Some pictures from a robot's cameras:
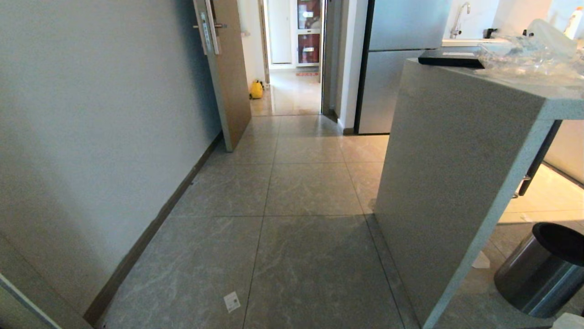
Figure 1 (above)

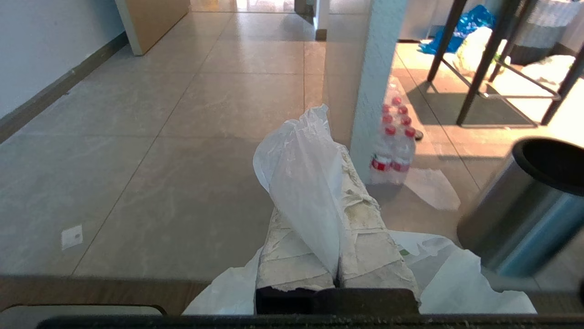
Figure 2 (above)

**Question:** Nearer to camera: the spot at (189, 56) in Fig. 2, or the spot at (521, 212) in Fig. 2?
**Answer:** the spot at (521, 212) in Fig. 2

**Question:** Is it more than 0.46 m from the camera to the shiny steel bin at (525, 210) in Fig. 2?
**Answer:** yes

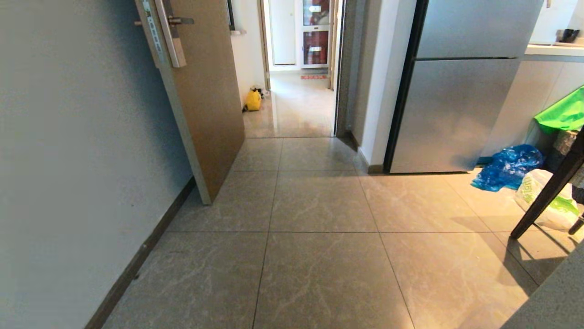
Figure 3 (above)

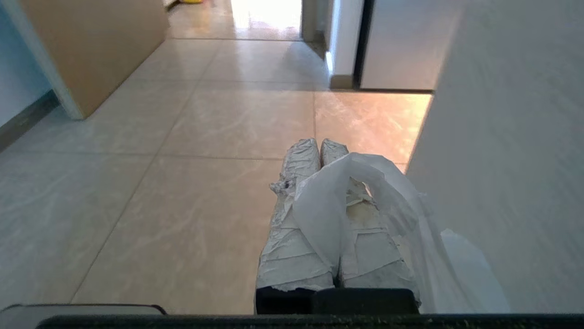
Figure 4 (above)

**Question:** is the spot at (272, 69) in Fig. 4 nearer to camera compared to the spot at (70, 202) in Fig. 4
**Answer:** no

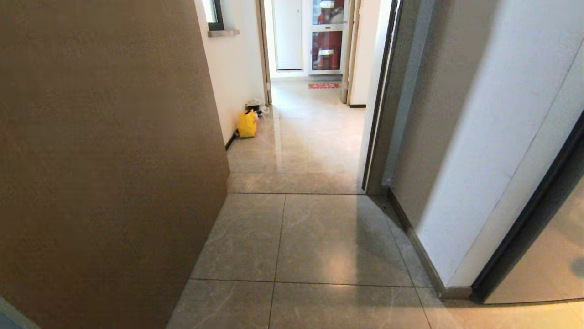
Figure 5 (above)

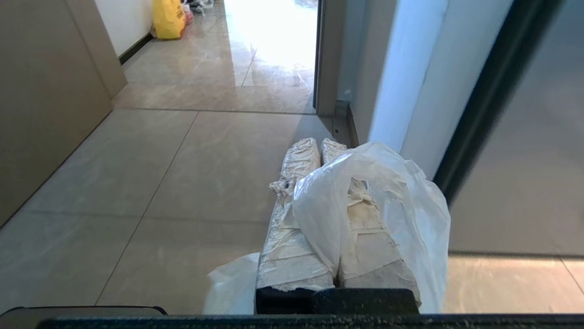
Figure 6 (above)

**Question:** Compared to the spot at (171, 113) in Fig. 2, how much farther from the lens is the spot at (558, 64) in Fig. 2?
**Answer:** by 0.3 m

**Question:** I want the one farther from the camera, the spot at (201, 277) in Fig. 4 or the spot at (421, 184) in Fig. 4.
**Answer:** It would be the spot at (201, 277) in Fig. 4.

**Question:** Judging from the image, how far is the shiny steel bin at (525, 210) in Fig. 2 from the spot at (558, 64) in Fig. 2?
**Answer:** Just about 1.5 m.

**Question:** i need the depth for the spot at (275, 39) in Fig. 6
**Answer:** 2.1 m from the camera.

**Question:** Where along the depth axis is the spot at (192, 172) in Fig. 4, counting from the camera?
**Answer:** The spot at (192, 172) in Fig. 4 sits about 1.1 m away.

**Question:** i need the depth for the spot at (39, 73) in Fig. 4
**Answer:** The depth is 1.3 m.

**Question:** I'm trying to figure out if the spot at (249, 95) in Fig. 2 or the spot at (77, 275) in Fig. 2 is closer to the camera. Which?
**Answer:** Looks like the spot at (77, 275) in Fig. 2.

